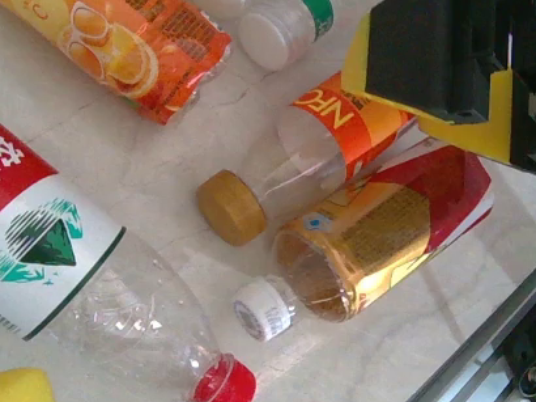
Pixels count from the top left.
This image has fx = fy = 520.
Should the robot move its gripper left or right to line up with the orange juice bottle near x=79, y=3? left
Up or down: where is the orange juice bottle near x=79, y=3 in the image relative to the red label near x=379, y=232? up
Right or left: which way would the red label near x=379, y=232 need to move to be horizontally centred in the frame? left
